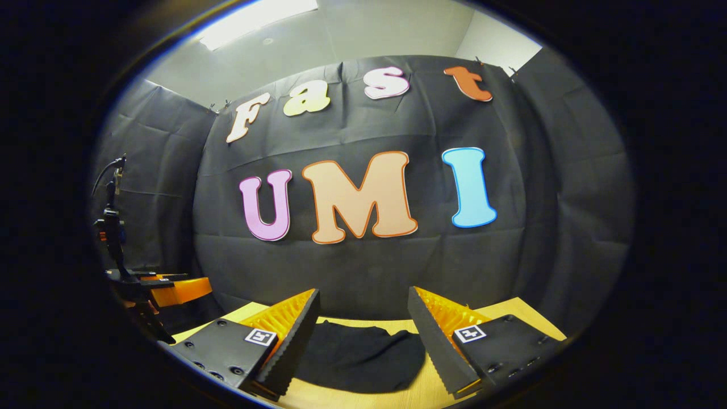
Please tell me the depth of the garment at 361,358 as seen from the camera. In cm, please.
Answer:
Approx. 35.0 cm
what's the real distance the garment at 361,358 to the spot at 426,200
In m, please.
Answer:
Approx. 0.553 m
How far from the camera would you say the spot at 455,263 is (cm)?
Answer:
Approx. 53.3 cm
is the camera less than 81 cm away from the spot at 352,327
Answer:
Yes
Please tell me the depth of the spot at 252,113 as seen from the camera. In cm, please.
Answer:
Approx. 69.2 cm
